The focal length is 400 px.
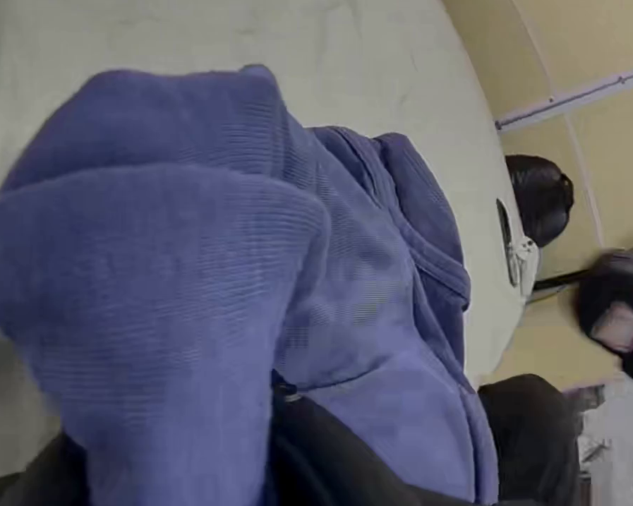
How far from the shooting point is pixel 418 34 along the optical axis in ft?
1.712

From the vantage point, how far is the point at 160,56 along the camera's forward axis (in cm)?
12.8

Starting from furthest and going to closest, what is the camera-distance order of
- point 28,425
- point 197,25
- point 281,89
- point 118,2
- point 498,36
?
point 498,36, point 281,89, point 197,25, point 118,2, point 28,425

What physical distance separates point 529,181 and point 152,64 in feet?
4.130

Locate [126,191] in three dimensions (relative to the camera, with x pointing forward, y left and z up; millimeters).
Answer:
(52, 27, 8)

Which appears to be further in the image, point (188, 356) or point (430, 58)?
point (430, 58)

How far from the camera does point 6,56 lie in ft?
0.258

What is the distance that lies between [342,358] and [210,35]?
141 mm

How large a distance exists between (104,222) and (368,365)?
95mm

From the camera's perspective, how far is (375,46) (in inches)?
13.14

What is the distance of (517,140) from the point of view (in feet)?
4.439

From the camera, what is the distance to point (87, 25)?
0.335ft

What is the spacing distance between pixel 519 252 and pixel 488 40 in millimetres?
1000

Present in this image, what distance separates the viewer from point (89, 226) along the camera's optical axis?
4.9 centimetres

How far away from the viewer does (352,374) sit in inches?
4.74

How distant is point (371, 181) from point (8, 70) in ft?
0.472

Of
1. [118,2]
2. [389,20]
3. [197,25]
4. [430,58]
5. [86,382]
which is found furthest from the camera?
[430,58]

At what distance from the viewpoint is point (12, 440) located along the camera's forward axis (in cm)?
7.1

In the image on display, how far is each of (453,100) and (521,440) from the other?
1.598 feet

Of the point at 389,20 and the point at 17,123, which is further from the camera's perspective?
the point at 389,20

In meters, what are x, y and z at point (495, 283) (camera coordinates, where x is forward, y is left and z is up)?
(0.558, -0.261, -0.049)

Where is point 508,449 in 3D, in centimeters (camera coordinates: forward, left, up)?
(31.3, -17.6, -17.4)

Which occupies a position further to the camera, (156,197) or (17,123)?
(17,123)
